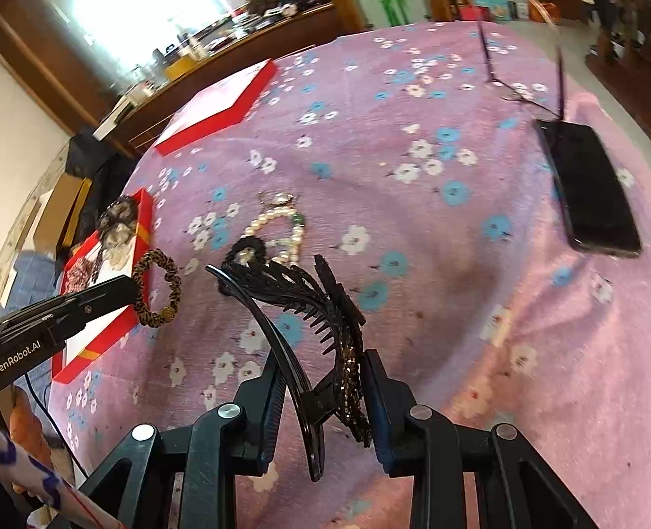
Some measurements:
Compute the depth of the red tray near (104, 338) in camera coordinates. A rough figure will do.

About 0.28 m

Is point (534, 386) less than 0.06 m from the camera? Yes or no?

No

